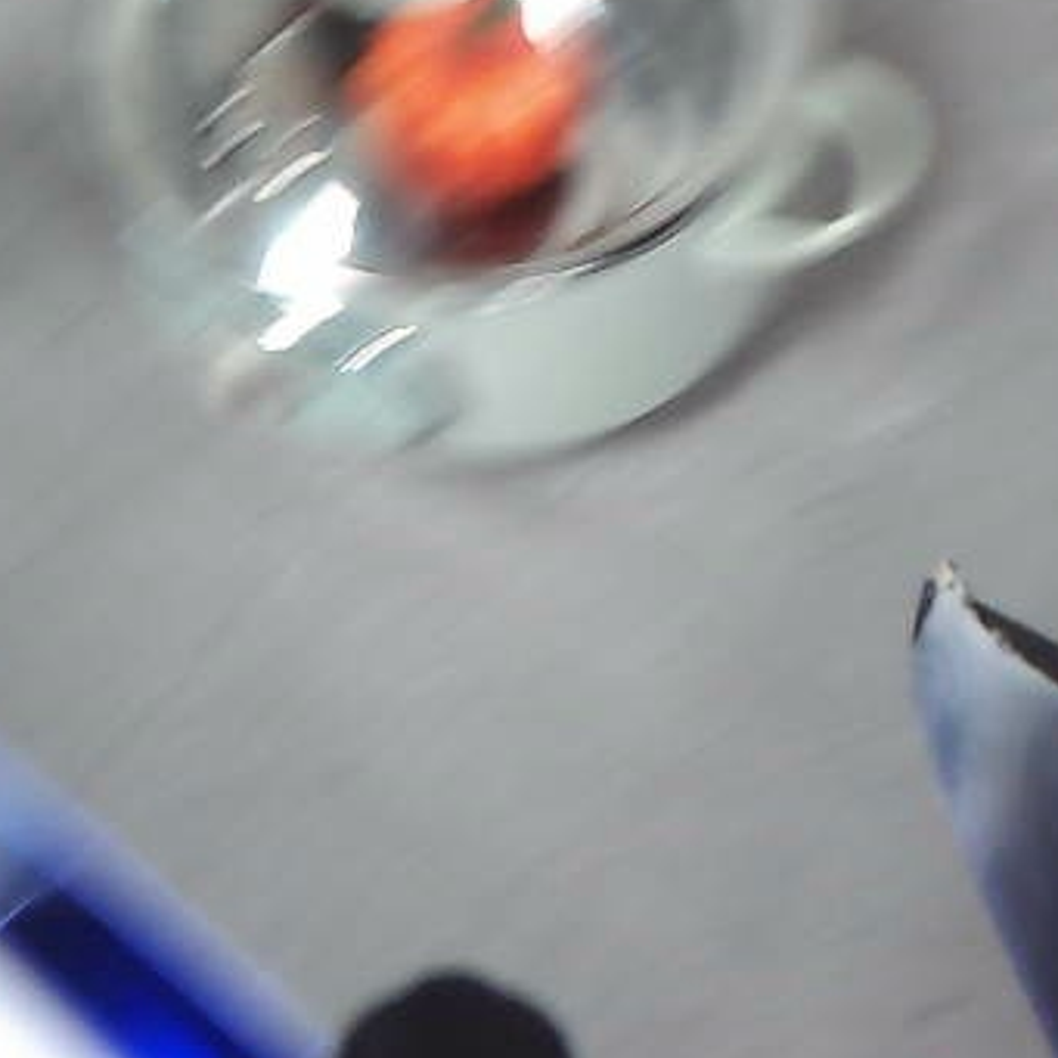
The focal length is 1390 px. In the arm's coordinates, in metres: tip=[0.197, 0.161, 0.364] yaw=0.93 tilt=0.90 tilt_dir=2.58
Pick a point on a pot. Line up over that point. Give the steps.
Pot: pixel (609, 367)
Where the gripper would land: (516, 991)
Offset right in the image ≈ 0.035 m
Offset up in the image ≈ 0.175 m
Image right, in the arm's axes = (cos(yaw), sin(yaw)) = (cos(0.93), sin(0.93)) = (0.598, 0.802)
Image up, in the arm's axes = (-sin(yaw), cos(yaw)) = (-0.802, 0.598)
Move = offset right * image right + offset up * image up = 0.035 * (0.598, 0.802) + 0.175 * (-0.802, 0.598) = (-0.119, 0.133) m
Target = tip + move = (0.197, 0.161) + (-0.119, 0.133) = (0.078, 0.294) m
Length of the move = sqrt((-0.119)^2 + 0.133^2) = 0.178 m
Lined up already (within 0.02 m)? 0.178 >= 0.02, so no
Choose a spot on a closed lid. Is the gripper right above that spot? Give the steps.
Closed lid: pixel (224, 13)
Where the gripper would land: (516, 991)
Offset right in the image ≈ -0.103 m
Offset up in the image ≈ 0.332 m
Image right, in the arm's axes = (cos(yaw), sin(yaw)) = (cos(0.93), sin(0.93)) = (0.598, 0.802)
Image up, in the arm's axes = (-sin(yaw), cos(yaw)) = (-0.802, 0.598)
Move = offset right * image right + offset up * image up = -0.103 * (0.598, 0.802) + 0.332 * (-0.802, 0.598) = (-0.328, 0.116) m
Target = tip + move = (0.197, 0.161) + (-0.328, 0.116) = (-0.131, 0.277) m
Length of the move = sqrt((-0.328)^2 + 0.116^2) = 0.348 m
Lined up (within 0.02 m)? 0.348 >= 0.02, so no
